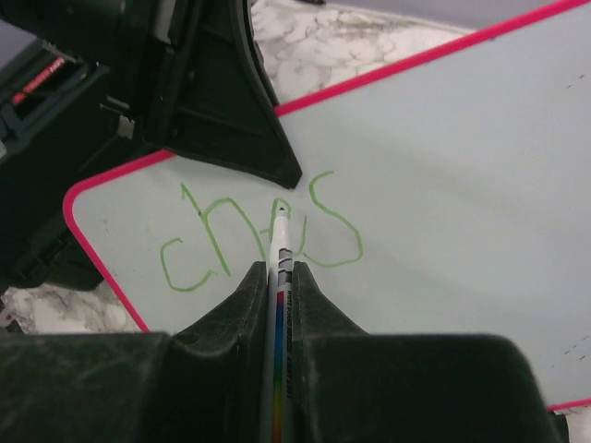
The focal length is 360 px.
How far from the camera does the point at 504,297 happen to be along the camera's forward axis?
24.3 centimetres

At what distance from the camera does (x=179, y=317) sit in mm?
272

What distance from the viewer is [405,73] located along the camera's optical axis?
0.19 meters

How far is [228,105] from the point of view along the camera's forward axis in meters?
0.19

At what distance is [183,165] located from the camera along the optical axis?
22.2 centimetres

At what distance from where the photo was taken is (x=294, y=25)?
615 millimetres

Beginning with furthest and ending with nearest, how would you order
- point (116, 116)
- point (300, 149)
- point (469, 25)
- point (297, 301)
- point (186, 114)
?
point (469, 25), point (300, 149), point (186, 114), point (116, 116), point (297, 301)

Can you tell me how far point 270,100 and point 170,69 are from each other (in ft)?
0.17

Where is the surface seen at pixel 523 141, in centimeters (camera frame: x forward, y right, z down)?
(20.2, 12.7, -4.6)

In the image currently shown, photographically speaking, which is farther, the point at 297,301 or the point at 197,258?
the point at 197,258

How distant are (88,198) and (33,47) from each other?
0.32m

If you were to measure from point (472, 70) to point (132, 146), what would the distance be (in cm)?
36.2

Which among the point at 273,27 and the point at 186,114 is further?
the point at 273,27

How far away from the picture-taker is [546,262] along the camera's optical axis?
231 mm

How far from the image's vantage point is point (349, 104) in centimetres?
20.3

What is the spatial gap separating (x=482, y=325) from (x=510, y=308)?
2.2 cm

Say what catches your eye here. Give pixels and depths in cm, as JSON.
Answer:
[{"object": "white marker", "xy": [282, 242], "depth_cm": 16.1}]

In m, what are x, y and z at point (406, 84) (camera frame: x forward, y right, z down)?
(0.197, 0.059, -0.076)
